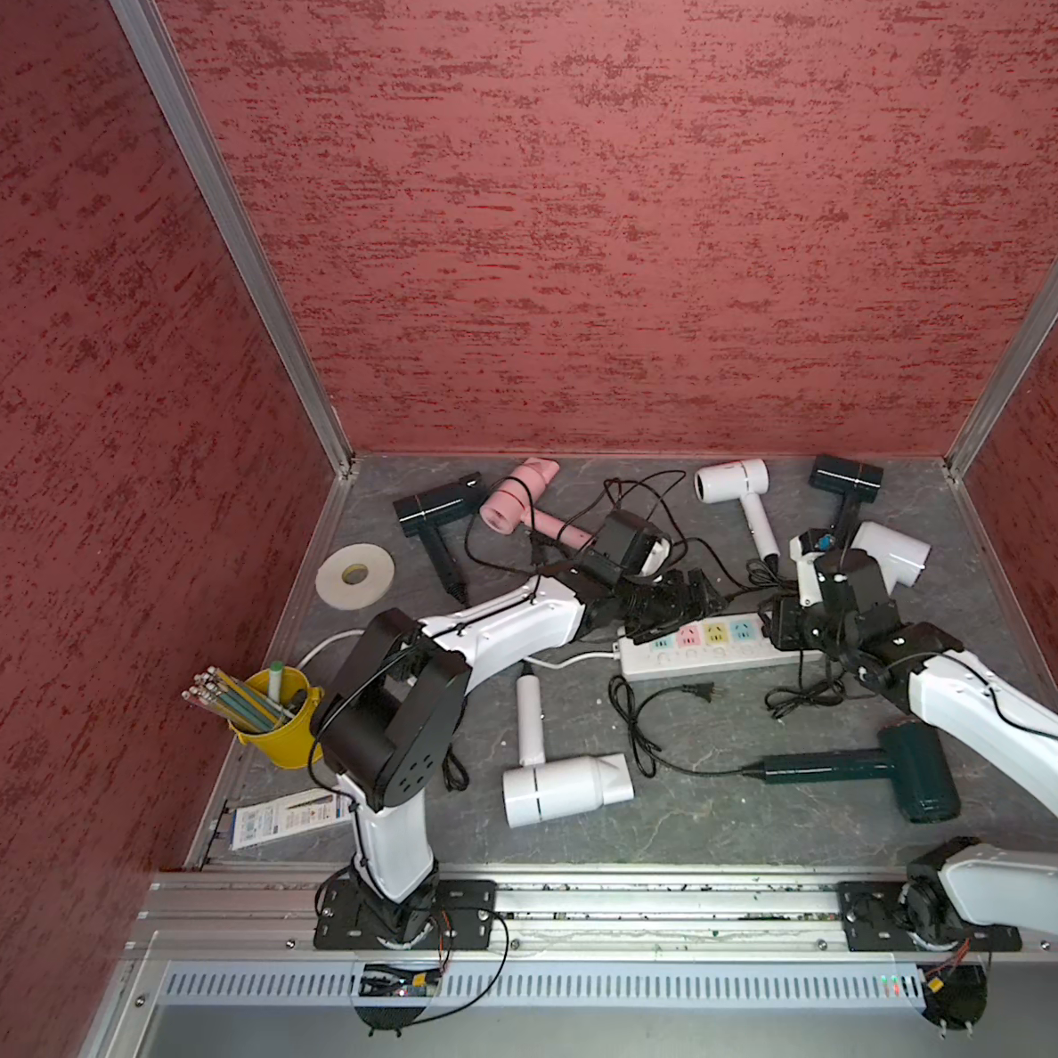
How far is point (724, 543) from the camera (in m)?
1.096
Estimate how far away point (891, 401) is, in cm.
116.4
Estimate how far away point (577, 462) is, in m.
1.225
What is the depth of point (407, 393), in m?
1.149
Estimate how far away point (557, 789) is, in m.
0.789
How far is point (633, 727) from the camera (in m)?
0.888
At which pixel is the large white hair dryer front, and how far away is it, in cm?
(542, 787), 77.8 cm
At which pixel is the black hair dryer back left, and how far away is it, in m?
(425, 513), 1.074 m
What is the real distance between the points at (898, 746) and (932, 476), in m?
0.575
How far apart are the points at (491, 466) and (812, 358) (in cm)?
60.9
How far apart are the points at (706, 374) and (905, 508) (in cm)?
43.6
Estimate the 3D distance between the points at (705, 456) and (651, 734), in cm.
56.6
